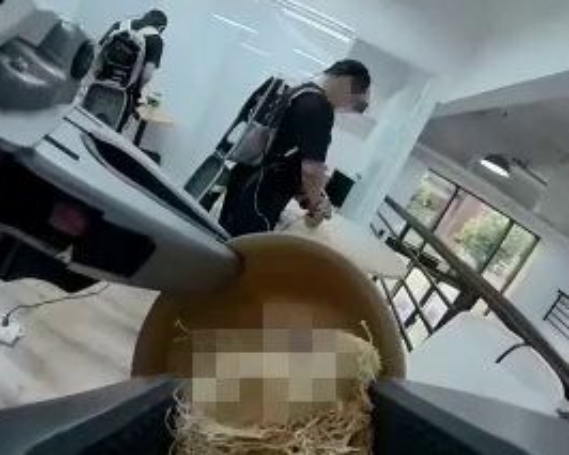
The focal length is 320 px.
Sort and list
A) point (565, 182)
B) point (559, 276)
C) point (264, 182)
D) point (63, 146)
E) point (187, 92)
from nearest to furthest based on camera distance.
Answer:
point (63, 146) < point (264, 182) < point (187, 92) < point (565, 182) < point (559, 276)

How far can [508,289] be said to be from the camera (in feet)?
21.91

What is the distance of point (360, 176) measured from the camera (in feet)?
13.30

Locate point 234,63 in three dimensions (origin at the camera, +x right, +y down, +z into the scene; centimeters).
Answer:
(-54.8, -179.5, 327.9)

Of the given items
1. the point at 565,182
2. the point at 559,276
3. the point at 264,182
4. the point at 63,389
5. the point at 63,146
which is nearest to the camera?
the point at 63,146

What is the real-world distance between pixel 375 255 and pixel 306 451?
1.92 metres

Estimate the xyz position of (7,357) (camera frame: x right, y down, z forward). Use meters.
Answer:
(-1.107, 0.525, 1.011)

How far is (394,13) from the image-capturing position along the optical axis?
2876mm

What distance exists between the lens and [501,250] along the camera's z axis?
261.77 inches

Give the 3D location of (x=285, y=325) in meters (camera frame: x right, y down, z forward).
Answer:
(0.000, 0.047, 0.151)

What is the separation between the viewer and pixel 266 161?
1.48 meters

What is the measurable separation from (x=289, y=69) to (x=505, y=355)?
3.46 m

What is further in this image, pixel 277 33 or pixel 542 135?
pixel 542 135

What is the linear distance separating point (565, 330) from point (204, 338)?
28.176ft

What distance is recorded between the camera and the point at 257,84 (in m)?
3.32

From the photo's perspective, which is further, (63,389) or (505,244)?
(505,244)

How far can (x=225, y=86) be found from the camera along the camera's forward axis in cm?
335.7

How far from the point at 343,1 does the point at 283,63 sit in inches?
36.02

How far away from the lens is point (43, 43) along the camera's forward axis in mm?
98

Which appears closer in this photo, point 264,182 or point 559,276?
point 264,182

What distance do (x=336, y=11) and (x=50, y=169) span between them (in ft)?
12.16

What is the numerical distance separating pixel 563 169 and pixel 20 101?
21.939 ft

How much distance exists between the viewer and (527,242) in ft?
21.16
